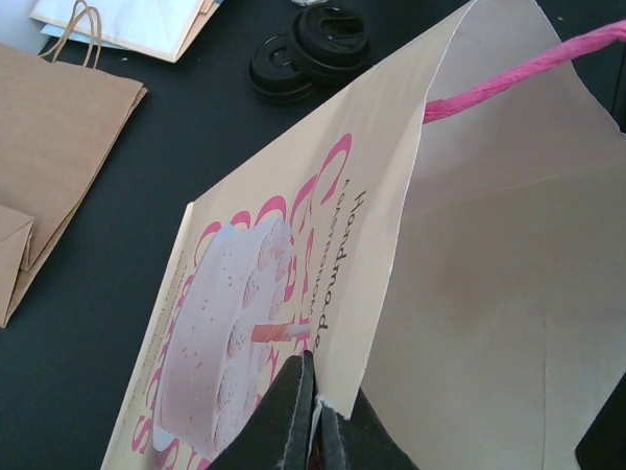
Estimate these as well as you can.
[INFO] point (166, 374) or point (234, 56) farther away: point (234, 56)
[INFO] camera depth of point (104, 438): 34.8 cm
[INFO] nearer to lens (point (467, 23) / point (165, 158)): point (467, 23)
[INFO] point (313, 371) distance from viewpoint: 8.5 cm
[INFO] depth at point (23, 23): 57.8 cm
